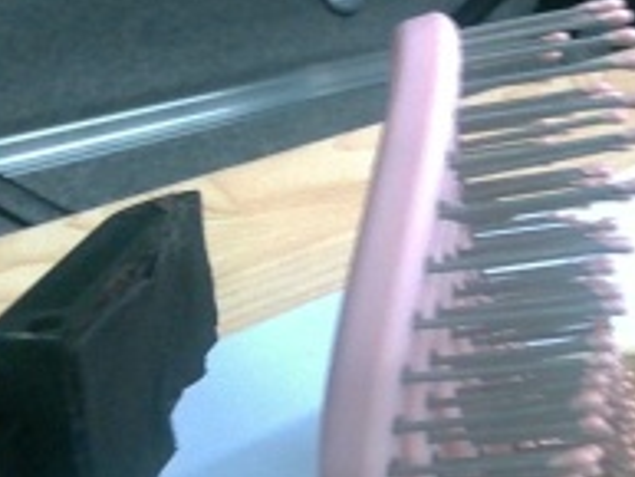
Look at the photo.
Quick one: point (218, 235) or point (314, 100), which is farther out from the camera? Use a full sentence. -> Of point (314, 100) and point (218, 235), the one sitting further away is point (314, 100).
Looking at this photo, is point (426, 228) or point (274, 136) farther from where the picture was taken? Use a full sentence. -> Of point (426, 228) and point (274, 136), the one sitting further away is point (274, 136).
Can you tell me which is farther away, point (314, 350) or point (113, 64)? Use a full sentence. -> Of point (314, 350) and point (113, 64), the more remote from the camera is point (113, 64).
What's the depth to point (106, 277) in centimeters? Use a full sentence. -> Along the camera's viewing axis, point (106, 277) is 7.6 centimetres out.
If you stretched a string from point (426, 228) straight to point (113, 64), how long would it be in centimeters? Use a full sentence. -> The estimated distance from point (113, 64) to point (426, 228) is 131.0 centimetres.
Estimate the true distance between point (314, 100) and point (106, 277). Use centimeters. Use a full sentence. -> The distance of point (314, 100) from point (106, 277) is about 123.8 centimetres.
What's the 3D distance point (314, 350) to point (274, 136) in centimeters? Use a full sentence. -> From point (314, 350) to point (274, 136) it is 96.7 centimetres.
